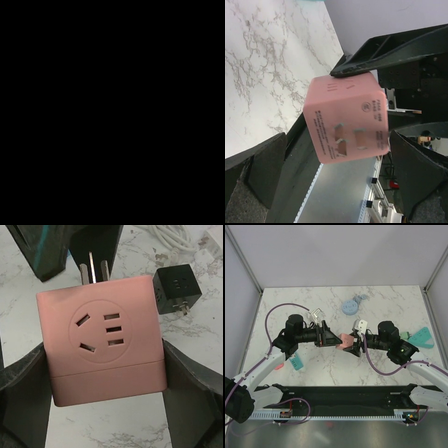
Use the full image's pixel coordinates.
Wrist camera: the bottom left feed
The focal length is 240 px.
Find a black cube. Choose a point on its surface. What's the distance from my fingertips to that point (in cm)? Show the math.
Where the fingertips would meet: at (108, 346), depth ≈ 14.9 cm
Black cube: at (176, 288), depth ≈ 37.3 cm
Ahead = object depth - fingertip depth = 37.3 - 14.9 = 22.4 cm
Right of the fingertips ≈ 10.4 cm
Down from the fingertips ≈ -5.9 cm
Straight-line distance = sqrt(ahead^2 + right^2 + down^2) = sqrt(22.4^2 + 10.4^2 + (-5.9)^2) = 25.4 cm
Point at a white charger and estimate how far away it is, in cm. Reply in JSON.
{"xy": [222, 239], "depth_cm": 45.9}
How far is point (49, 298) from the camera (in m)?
0.116
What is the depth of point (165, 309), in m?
0.399
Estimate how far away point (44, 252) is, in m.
0.102
